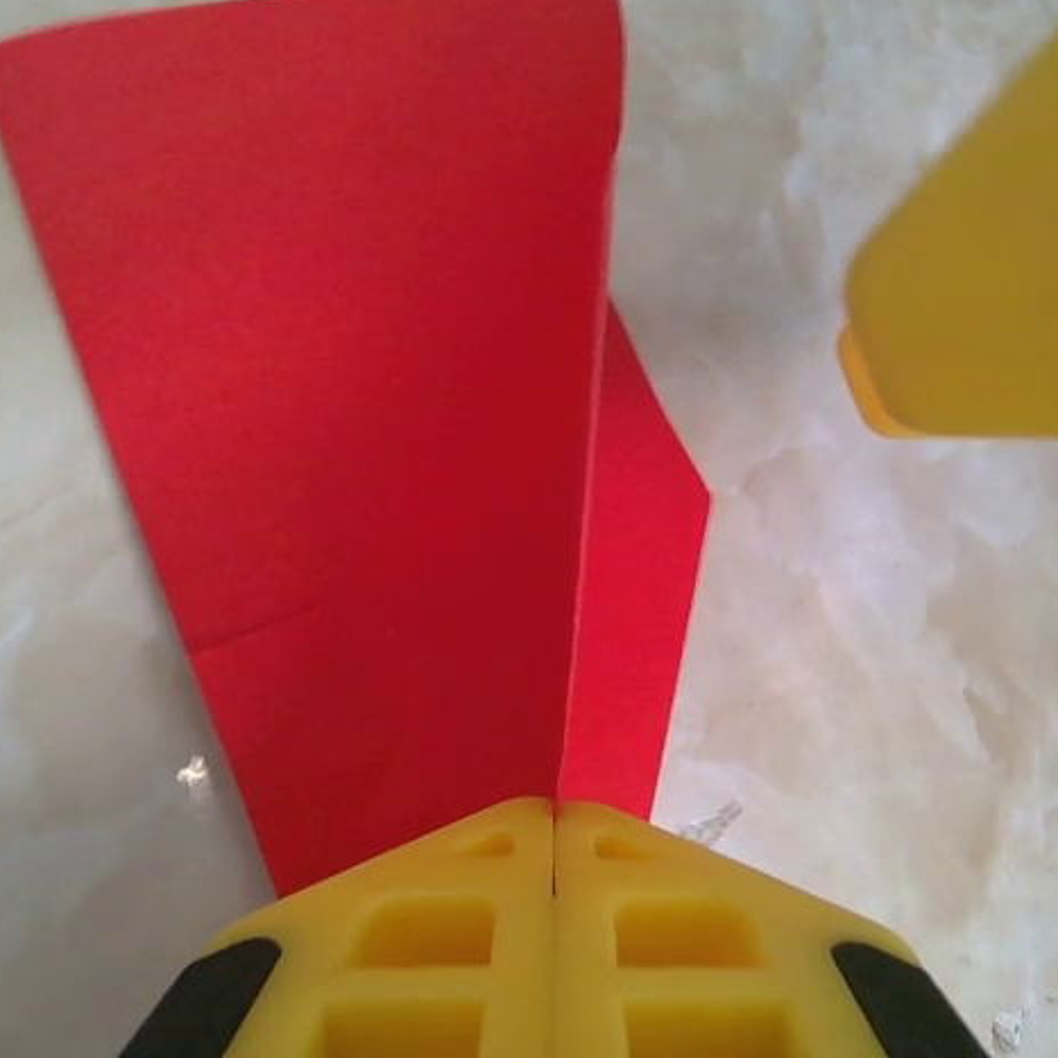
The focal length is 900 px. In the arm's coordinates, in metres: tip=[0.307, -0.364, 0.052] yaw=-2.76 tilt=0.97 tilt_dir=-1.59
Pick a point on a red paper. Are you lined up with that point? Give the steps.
Red paper: at (320, 207)
Where the gripper would land if it went straight down: (431, 859)
Offset right in the picture ≈ -0.028 m
Offset up in the picture ≈ 0.100 m
Picture right, in the arm's axes = (cos(yaw), sin(yaw)) = (cos(-2.76), sin(-2.76)) = (-0.928, -0.372)
Picture up, in the arm's axes = (-sin(yaw), cos(yaw)) = (0.372, -0.928)
Move = offset right × picture right + offset up × picture up = -0.028 × (-0.928, -0.372) + 0.100 × (0.372, -0.928) = (0.063, -0.082) m
Goal = tip + move = (0.307, -0.364) + (0.063, -0.082) = (0.370, -0.446) m
Length of the move = √(0.063² + (-0.082)²) = 0.103 m
Lined up (within 0.02 m)? 0.103 ≥ 0.02, so no
